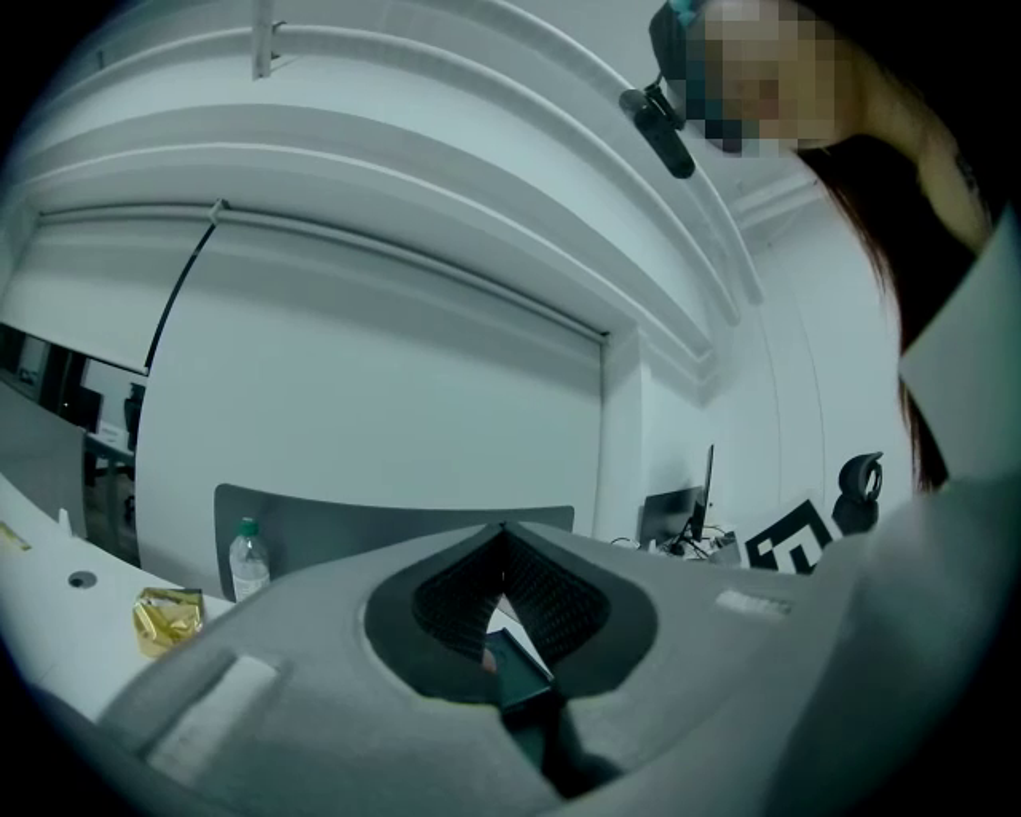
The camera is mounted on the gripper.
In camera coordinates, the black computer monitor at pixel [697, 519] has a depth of 76.9 cm.
